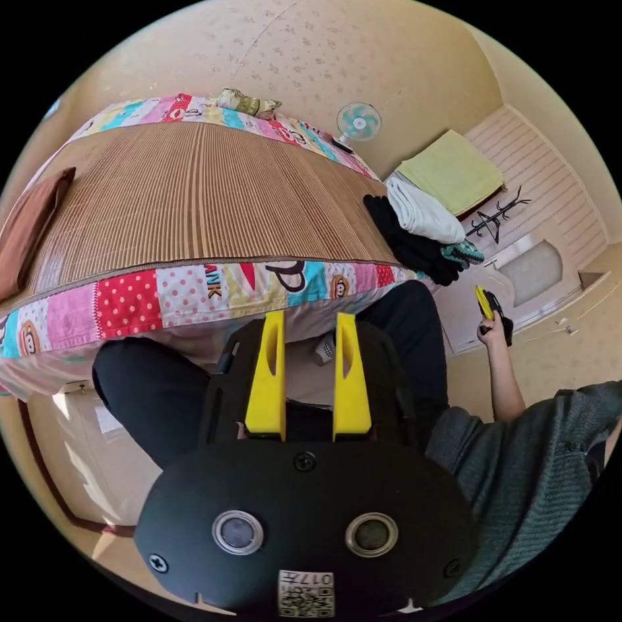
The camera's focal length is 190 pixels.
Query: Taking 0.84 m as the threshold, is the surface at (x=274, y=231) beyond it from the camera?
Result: no
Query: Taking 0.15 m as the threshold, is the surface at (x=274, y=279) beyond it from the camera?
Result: yes
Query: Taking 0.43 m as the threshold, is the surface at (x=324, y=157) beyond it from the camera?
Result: yes
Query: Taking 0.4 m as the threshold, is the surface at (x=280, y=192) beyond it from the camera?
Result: yes
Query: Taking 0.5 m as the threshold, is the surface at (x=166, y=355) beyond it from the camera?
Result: no
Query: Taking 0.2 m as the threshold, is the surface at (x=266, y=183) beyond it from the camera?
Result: yes
